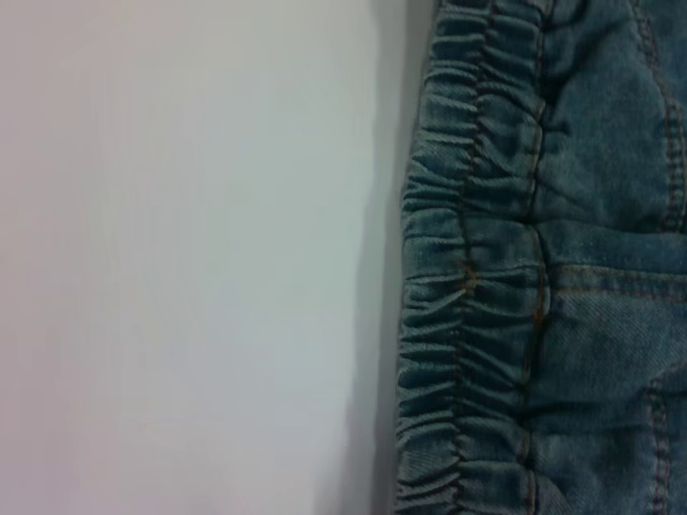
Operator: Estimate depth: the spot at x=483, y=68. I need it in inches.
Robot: 9
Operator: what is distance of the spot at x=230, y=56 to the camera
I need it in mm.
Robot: 194
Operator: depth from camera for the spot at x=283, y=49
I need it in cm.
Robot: 20
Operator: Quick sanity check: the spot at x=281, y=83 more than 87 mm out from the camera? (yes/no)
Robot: yes
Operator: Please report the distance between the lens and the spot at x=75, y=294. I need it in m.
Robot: 0.17
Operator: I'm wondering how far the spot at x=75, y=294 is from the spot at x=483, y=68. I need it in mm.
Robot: 147
